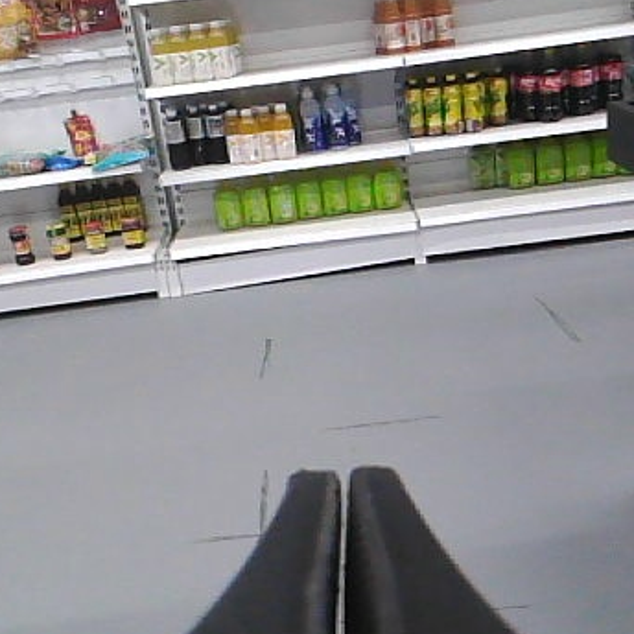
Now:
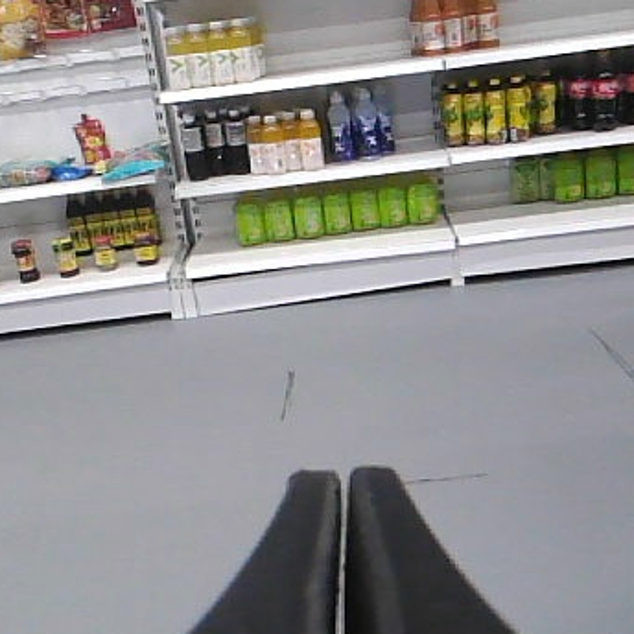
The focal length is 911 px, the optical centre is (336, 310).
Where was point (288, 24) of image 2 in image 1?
[262, 26]
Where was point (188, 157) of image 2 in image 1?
[171, 148]
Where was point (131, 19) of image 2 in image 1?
[117, 22]
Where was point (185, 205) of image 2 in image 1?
[168, 193]
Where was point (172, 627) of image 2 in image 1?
[168, 539]
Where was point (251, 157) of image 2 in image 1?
[229, 148]
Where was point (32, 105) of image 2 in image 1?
[25, 102]
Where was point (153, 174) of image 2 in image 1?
[139, 163]
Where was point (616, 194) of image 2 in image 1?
[564, 180]
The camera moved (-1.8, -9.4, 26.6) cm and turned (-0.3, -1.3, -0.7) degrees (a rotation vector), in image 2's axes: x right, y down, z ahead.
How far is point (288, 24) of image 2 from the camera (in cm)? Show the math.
Same point in image 1: (262, 26)
Lens distortion: small
Without the rotation = (262, 26) rotated by (0.3, 1.3, 0.7) degrees = (286, 20)
Parallax in y = 20 − 24 = -4 px, too small to triangulate
Estimated depth ≈ 302.2 cm
